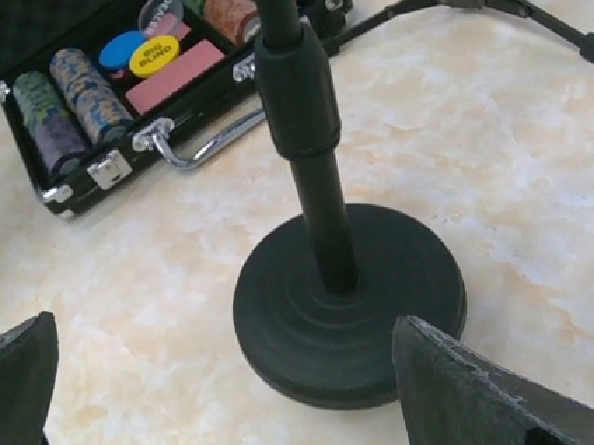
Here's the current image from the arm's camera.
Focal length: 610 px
range to pixel (x=481, y=202) = 14 inches
depth diff pixel (x=449, y=102) - pixel (x=420, y=231) = 5 inches
which farther pixel (x=554, y=100) or pixel (x=434, y=267) = pixel (x=554, y=100)
pixel (x=272, y=70) depth value = 7 inches
camera-to-pixel (x=159, y=195) distance = 18 inches
distance pixel (x=449, y=102) to pixel (x=420, y=231) = 6 inches
